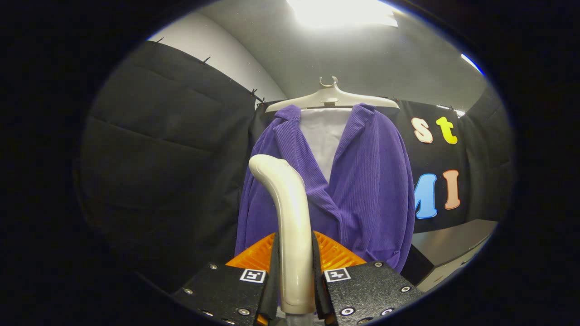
Operator: need distance the purple ribbed jacket at (362, 189) to the garment steamer at (291, 217)
Give it in meters.
Robot: 0.172
Operator: At what distance from the camera does the purple ribbed jacket at (362, 189) appear? Give it in meters.
Robot: 0.239
Operator: Guess how far the black cloth wall at (171, 150) is from the lens. Give it in meters.
Robot: 0.511
